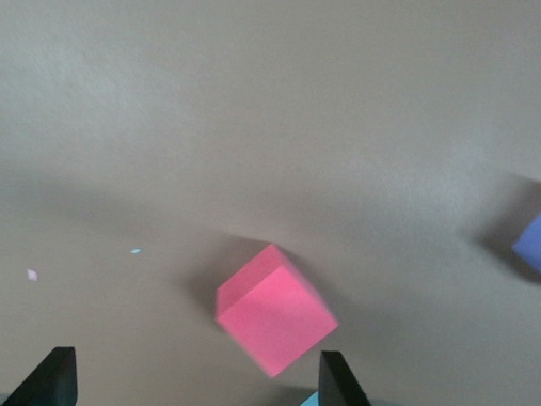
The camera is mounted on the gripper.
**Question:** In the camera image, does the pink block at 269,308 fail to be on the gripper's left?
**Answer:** yes

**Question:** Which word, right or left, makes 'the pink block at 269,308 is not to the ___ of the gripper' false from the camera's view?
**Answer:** right

